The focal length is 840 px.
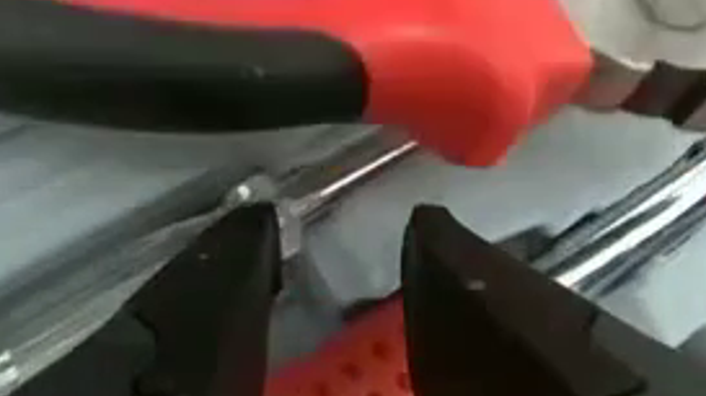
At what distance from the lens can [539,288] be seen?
8.3 cm

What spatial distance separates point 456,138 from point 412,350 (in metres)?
0.03

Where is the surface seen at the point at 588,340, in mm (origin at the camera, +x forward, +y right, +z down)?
(72, 19, 11)

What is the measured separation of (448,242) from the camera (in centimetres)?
9.3

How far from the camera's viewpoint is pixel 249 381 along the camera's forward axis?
0.08 metres

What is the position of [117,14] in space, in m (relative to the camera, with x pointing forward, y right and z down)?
(0.094, -0.027, -0.021)

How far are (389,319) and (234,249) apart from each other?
40 millimetres

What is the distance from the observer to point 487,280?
0.08 meters

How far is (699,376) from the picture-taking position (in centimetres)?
6.8

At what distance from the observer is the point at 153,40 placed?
0.304 feet

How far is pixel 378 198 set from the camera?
12.0 centimetres

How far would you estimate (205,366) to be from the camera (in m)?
0.06

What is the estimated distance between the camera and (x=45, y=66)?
3.60 inches

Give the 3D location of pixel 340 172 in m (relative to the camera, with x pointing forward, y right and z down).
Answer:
(0.118, -0.002, -0.004)
